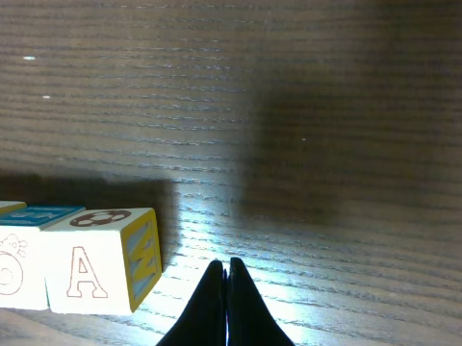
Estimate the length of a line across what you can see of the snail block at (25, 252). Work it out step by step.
Actual span: about 3.9 cm
Endpoints: (25, 208), (25, 308)
Span in the image = 308 - 208 = 100 px
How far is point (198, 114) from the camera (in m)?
0.119
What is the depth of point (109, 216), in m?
0.116
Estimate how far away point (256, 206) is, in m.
0.120
